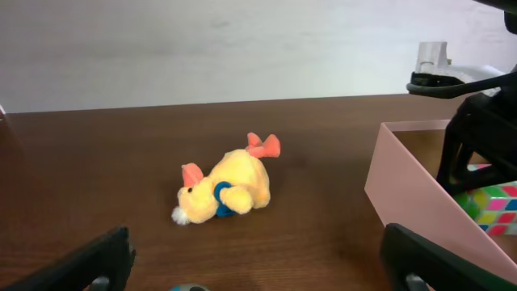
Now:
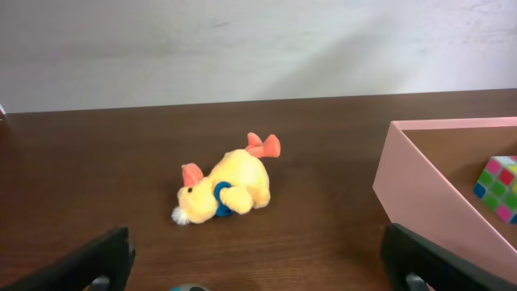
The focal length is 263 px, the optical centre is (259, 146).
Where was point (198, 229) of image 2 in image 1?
[198, 229]
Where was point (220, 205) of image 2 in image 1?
[220, 205]
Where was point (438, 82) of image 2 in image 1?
hidden
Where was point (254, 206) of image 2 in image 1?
[253, 206]
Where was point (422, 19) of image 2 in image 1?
[421, 20]
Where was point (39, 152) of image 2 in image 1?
[39, 152]
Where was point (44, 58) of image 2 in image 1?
[44, 58]
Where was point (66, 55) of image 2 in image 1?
[66, 55]
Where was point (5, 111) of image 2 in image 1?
[5, 112]
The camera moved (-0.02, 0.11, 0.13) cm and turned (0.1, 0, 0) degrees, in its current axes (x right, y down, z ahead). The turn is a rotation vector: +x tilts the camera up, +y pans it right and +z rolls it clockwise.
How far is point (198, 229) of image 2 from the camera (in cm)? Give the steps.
Match in image 1: (198, 229)
Lens distortion: small
Without the rotation = (198, 229) rotated by (-0.1, 0, 0) degrees = (198, 230)
Disparity in y = 230 - 229 = 1 px, too small to triangulate
Depth ≈ 31.0 cm
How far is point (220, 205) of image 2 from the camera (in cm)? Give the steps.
Match in image 1: (220, 205)
Lens distortion: small
Without the rotation = (220, 205) rotated by (-0.1, 0, 0) degrees = (220, 205)
Disparity in x = 220 - 220 = 0 px, too small to triangulate
Depth ≈ 31.0 cm
